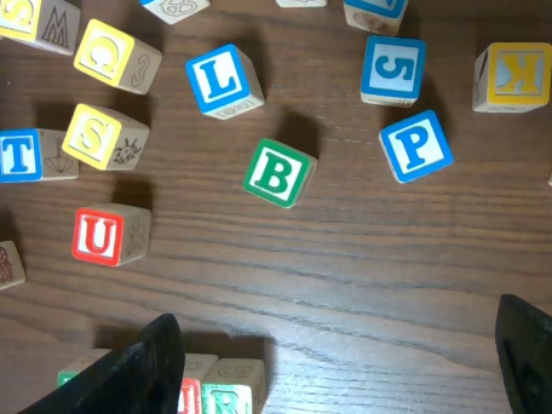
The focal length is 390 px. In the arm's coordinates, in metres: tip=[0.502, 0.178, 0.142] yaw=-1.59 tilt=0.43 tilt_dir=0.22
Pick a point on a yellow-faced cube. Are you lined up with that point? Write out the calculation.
Yellow-faced cube: pixel (116, 58)
Where the gripper would land: (353, 248)
Gap right in the picture ≈ -0.130 m
Gap up in the picture ≈ 0.109 m
Picture right, in the arm's axes = (cos(yaw), sin(yaw)) = (cos(-1.59), sin(-1.59)) = (-0.019, -1.000)
Picture up, in the arm's axes = (-sin(yaw), cos(yaw)) = (1.000, -0.019)
Move = gap right × picture right + gap up × picture up = -0.130 × (-0.019, -1.000) + 0.109 × (1.000, -0.019) = (0.111, 0.128) m
Goal = tip + move = (0.502, 0.178) + (0.111, 0.128) = (0.613, 0.306) m
Length of the move = √(0.111² + 0.128²) = 0.169 m
Lined up (within 0.02 m)? 0.169 ≥ 0.02, so no
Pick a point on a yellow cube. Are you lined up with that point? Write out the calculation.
Yellow cube: pixel (33, 18)
Where the gripper would land: (353, 248)
Gap right in the picture ≈ -0.181 m
Gap up in the picture ≈ 0.133 m
Picture right, in the arm's axes = (cos(yaw), sin(yaw)) = (cos(-1.59), sin(-1.59)) = (-0.019, -1.000)
Picture up, in the arm's axes = (-sin(yaw), cos(yaw)) = (1.000, -0.019)
Move = gap right × picture right + gap up × picture up = -0.181 × (-0.019, -1.000) + 0.133 × (1.000, -0.019) = (0.136, 0.178) m
Goal = tip + move = (0.502, 0.178) + (0.136, 0.178) = (0.638, 0.356) m
Length of the move = √(0.136² + 0.178²) = 0.224 m
Lined up (within 0.02 m)? 0.224 ≥ 0.02, so no
